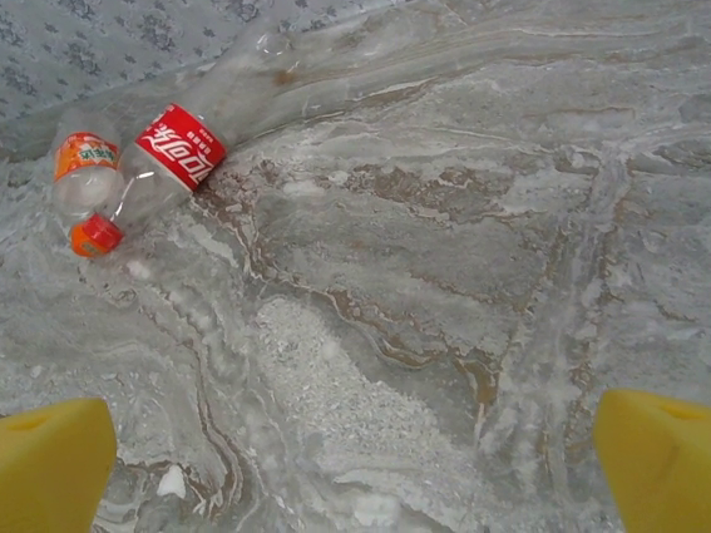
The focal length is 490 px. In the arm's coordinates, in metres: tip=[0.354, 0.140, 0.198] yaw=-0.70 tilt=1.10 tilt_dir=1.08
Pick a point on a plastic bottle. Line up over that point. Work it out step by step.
Plastic bottle: at (178, 149)
Where the gripper would land: (501, 510)
Gap right in the picture ≈ -0.195 m
Gap up in the picture ≈ 0.258 m
Picture right, in the arm's axes = (cos(yaw), sin(yaw)) = (cos(-0.70), sin(-0.70)) = (0.765, -0.644)
Picture up, in the arm's axes = (-sin(yaw), cos(yaw)) = (0.644, 0.765)
Move = gap right * picture right + gap up * picture up = -0.195 * (0.765, -0.644) + 0.258 * (0.644, 0.765) = (0.017, 0.323) m
Goal = tip + move = (0.354, 0.140) + (0.017, 0.323) = (0.371, 0.463) m
Distance to move = sqrt(0.017^2 + 0.323^2) = 0.323 m
Lined up before the move (within 0.02 m)? 0.323 >= 0.02, so no
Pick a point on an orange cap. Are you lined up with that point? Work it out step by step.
Orange cap: at (94, 237)
Where the gripper would land: (501, 510)
Gap right in the picture ≈ -0.273 m
Gap up in the picture ≈ 0.200 m
Picture right, in the arm's axes = (cos(yaw), sin(yaw)) = (cos(-0.70), sin(-0.70)) = (0.765, -0.644)
Picture up, in the arm's axes = (-sin(yaw), cos(yaw)) = (0.644, 0.765)
Move = gap right * picture right + gap up * picture up = -0.273 * (0.765, -0.644) + 0.200 * (0.644, 0.765) = (-0.080, 0.329) m
Goal = tip + move = (0.354, 0.140) + (-0.080, 0.329) = (0.274, 0.469) m
Distance to move = sqrt((-0.080)^2 + 0.329^2) = 0.339 m
Lined up (within 0.02 m)? 0.339 >= 0.02, so no
